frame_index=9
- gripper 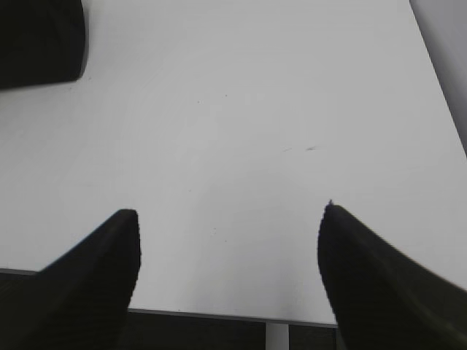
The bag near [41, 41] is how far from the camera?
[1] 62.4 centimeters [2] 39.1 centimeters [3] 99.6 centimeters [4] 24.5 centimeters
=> [2] 39.1 centimeters
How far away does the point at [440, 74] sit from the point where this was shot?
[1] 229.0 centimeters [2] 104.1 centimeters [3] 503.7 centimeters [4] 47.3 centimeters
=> [4] 47.3 centimeters
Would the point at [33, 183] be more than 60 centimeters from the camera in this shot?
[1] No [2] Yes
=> [1] No
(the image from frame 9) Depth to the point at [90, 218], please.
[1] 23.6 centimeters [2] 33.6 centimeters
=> [2] 33.6 centimeters
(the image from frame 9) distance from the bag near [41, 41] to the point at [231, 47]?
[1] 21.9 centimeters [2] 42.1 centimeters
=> [1] 21.9 centimeters
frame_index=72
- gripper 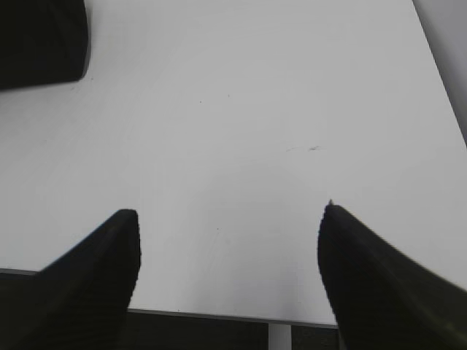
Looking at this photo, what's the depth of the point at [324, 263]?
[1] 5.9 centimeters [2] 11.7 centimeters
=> [2] 11.7 centimeters
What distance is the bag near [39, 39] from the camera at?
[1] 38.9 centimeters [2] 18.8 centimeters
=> [1] 38.9 centimeters
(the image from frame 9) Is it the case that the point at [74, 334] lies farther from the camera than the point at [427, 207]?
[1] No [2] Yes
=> [1] No
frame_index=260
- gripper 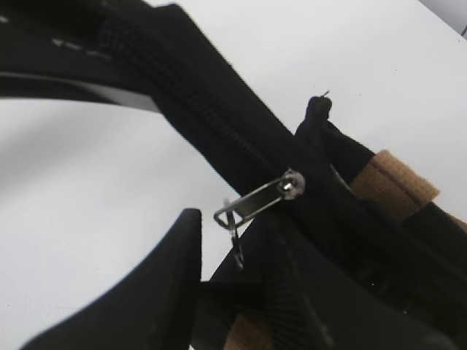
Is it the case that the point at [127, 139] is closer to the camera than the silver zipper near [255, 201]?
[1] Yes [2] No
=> [2] No
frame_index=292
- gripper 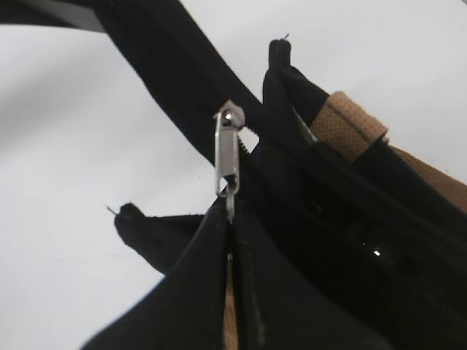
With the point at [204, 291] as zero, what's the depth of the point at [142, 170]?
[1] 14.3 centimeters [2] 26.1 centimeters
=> [2] 26.1 centimeters
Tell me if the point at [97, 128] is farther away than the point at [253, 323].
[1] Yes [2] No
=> [1] Yes
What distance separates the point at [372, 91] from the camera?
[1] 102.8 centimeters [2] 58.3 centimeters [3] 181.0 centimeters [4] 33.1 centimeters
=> [4] 33.1 centimeters
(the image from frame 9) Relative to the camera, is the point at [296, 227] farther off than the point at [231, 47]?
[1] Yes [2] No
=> [2] No
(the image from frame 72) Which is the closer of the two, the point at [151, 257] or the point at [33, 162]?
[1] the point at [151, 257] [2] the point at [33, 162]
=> [1] the point at [151, 257]
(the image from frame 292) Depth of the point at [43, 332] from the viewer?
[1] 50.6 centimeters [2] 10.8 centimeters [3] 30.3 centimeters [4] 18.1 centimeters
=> [3] 30.3 centimeters
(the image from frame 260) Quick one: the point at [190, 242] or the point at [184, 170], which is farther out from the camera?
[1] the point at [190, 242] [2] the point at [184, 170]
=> [2] the point at [184, 170]
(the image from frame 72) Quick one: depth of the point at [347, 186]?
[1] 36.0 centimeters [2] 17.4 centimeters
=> [1] 36.0 centimeters
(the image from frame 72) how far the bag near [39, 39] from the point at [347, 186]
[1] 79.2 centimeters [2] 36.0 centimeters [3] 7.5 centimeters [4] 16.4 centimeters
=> [2] 36.0 centimeters
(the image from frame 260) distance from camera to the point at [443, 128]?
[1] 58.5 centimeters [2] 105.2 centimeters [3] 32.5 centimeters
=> [3] 32.5 centimeters
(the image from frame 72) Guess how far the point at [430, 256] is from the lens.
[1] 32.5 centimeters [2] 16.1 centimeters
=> [1] 32.5 centimeters
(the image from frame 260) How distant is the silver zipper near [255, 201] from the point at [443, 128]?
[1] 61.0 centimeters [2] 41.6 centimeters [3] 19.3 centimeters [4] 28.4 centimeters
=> [4] 28.4 centimeters
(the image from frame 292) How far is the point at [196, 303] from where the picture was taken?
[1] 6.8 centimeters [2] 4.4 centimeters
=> [1] 6.8 centimeters
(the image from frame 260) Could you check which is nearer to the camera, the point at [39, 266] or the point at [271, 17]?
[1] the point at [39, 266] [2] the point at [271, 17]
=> [1] the point at [39, 266]
